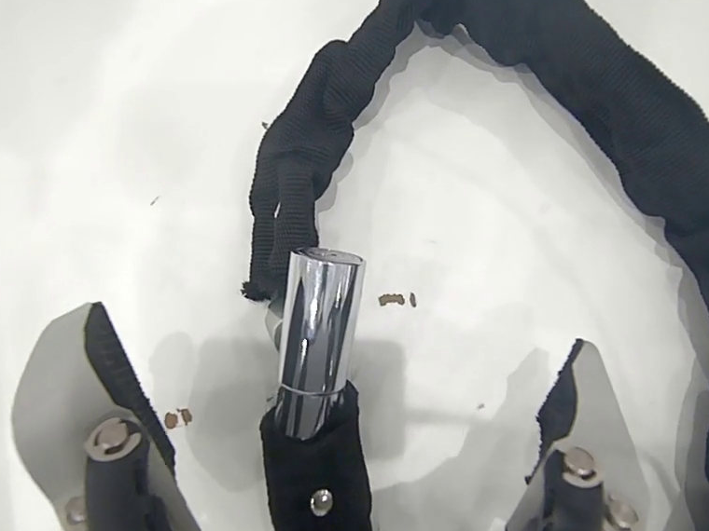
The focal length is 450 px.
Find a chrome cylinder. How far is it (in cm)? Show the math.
Position in the image: (318, 341)
Edge pixels: (279, 339), (351, 350)
Size in the image = sqrt((351 - 279)^2 + (350 - 339)^2) = 73 px
Real size ≈ 1.9 cm
Distance from the camera = focal length * real size / size in the image = 450 * 1.9 / 73 = 11.7 cm
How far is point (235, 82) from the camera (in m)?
0.16
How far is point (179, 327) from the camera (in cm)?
15.2
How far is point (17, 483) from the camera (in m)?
0.15
